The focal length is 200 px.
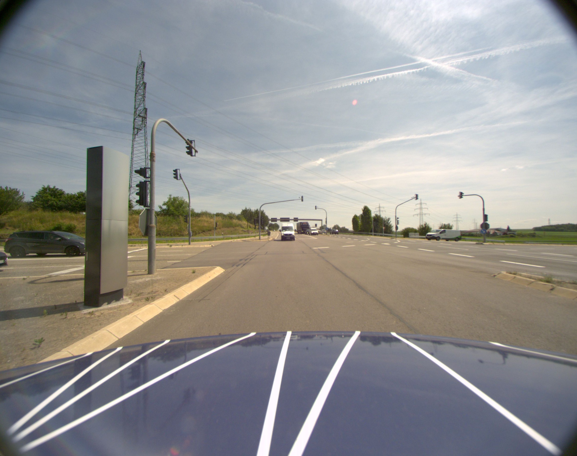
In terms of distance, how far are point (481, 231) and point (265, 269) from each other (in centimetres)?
2810

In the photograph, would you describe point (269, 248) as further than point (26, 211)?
No

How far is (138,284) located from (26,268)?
30.1 ft

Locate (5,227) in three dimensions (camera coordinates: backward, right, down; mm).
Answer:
(-27253, -38213, -344)

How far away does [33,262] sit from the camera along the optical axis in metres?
11.4

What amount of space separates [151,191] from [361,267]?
8.21 meters

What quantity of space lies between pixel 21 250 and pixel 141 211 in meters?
13.2

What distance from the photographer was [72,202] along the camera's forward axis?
3234cm

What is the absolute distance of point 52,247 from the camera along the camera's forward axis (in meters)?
12.9

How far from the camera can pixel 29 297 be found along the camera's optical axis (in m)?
4.96

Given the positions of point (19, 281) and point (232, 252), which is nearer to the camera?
point (19, 281)

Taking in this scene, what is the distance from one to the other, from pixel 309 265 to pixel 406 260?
199 inches

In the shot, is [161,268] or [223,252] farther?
[223,252]

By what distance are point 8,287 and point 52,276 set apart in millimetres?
2480

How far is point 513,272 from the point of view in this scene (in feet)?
25.1

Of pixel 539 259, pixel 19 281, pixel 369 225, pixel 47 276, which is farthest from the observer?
pixel 369 225

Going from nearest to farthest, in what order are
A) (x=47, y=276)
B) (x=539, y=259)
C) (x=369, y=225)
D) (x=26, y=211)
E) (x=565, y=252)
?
(x=47, y=276)
(x=539, y=259)
(x=565, y=252)
(x=26, y=211)
(x=369, y=225)

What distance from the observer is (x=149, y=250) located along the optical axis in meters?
6.59

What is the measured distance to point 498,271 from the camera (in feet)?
25.3

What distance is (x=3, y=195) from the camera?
26.3m

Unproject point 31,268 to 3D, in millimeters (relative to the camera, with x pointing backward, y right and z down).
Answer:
(-9689, -12328, 1846)

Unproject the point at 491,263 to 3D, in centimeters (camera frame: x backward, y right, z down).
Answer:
(-958, 956, 158)

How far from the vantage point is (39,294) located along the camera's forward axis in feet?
17.0
